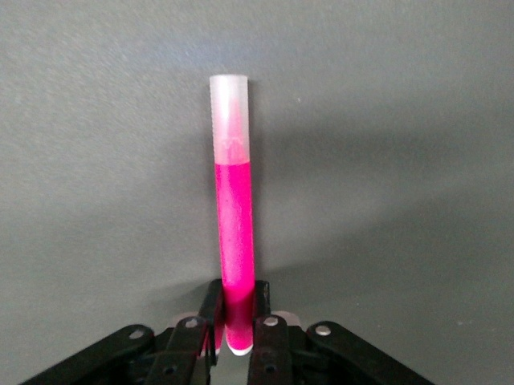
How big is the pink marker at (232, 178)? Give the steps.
Actual span ≈ 12.6 cm
Edge pixels: (228, 74), (240, 355)
Apparent span = √((240 − 228)² + (355 − 74)²) = 281 px
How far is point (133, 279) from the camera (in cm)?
15.8
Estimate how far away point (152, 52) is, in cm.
13.1
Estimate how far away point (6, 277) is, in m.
0.153
